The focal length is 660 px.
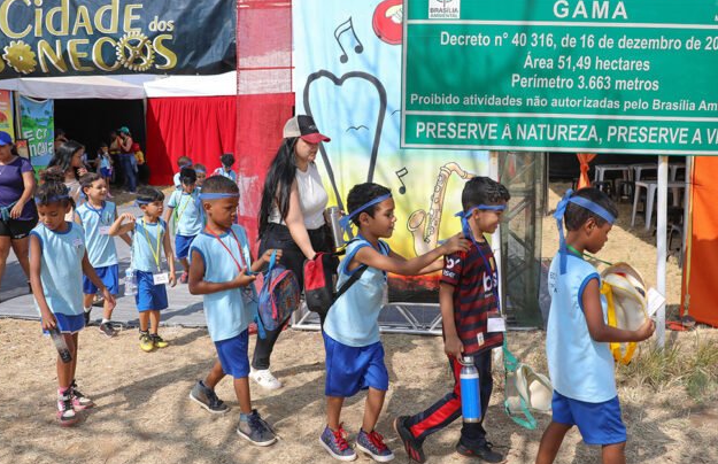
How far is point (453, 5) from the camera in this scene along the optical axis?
4647 mm

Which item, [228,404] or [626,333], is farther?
[228,404]

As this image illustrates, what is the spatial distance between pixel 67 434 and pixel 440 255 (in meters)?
2.70

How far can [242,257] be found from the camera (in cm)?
399

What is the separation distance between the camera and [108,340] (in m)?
6.14

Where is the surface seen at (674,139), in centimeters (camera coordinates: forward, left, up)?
(480, -229, 67)

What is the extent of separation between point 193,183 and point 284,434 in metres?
3.82

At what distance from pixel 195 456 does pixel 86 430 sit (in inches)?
34.2

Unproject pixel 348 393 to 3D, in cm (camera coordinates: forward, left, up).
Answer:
(367, 6, -89)

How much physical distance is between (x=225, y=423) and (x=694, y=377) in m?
3.35

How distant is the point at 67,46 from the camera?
238 inches

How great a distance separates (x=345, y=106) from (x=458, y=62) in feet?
4.79

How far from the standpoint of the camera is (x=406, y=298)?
6567 mm

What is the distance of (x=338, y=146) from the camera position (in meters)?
6.01

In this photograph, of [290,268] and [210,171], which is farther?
[210,171]

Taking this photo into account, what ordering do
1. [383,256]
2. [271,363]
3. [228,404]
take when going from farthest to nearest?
[271,363], [228,404], [383,256]

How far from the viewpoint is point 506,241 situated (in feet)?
19.7

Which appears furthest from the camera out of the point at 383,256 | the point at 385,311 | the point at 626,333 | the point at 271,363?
the point at 385,311

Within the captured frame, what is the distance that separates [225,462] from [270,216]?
167cm

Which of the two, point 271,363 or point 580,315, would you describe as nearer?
point 580,315

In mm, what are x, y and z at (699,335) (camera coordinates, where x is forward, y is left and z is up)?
(5887, -3022, -924)

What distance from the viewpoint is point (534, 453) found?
12.9 ft

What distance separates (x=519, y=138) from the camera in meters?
4.83
